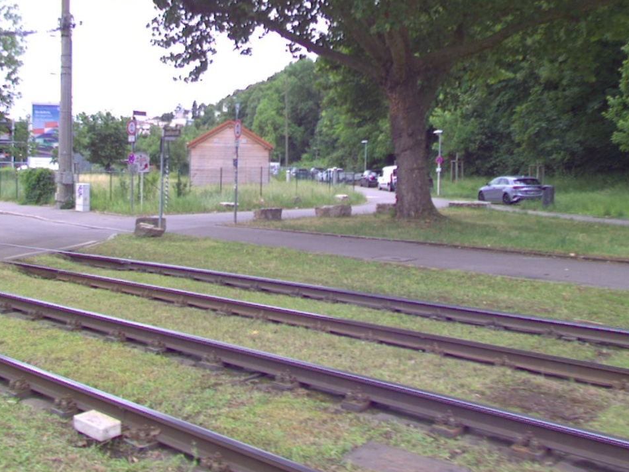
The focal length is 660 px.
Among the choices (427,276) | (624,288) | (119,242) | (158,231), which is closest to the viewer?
(624,288)

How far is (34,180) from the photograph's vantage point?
3058 centimetres

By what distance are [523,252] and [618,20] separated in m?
8.81

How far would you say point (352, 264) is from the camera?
37.3ft

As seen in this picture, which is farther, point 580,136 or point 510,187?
point 580,136

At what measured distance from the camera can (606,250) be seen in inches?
499

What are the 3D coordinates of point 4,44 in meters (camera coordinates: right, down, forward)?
(-19.47, -11.65, 39.21)

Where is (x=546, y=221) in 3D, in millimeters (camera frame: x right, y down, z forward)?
(6420, -443, 19220)

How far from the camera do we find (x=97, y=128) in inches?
2624

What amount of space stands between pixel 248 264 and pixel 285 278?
135 centimetres

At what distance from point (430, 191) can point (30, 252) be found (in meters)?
11.5

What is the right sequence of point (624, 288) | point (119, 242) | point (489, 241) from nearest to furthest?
1. point (624, 288)
2. point (119, 242)
3. point (489, 241)

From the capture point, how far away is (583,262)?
463 inches

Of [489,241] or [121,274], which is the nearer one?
[121,274]

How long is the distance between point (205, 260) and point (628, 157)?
34206 millimetres

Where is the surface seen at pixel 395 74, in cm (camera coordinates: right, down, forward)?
(223, -438, 1844)

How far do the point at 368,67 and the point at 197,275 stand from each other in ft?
52.6

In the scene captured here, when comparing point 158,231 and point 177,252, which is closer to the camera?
point 177,252

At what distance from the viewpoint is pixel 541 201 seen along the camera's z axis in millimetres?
30192

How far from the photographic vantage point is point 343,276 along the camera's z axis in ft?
33.3

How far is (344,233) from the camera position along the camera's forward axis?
16.2 metres

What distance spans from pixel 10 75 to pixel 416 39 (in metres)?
32.9

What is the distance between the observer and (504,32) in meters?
17.6
